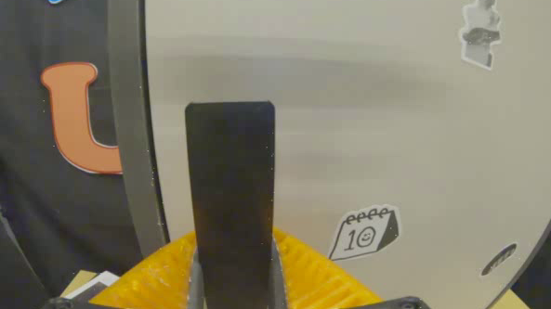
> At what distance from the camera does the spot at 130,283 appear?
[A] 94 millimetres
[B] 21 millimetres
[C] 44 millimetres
[A]
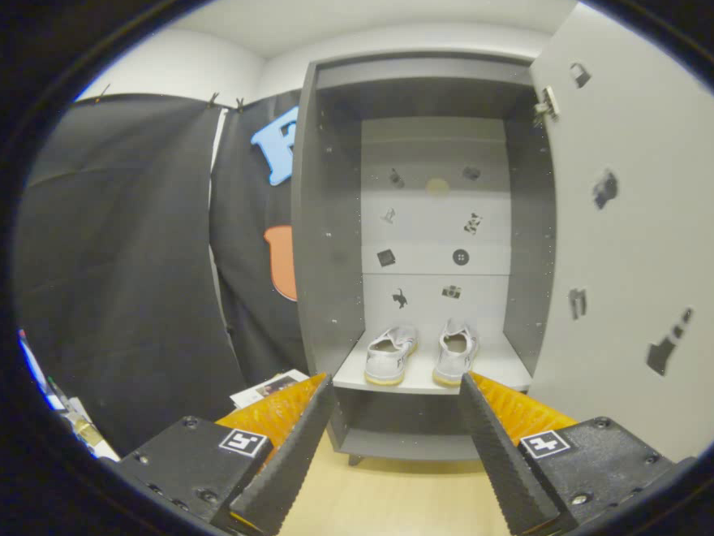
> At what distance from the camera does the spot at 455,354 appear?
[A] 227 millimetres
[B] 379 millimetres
[B]
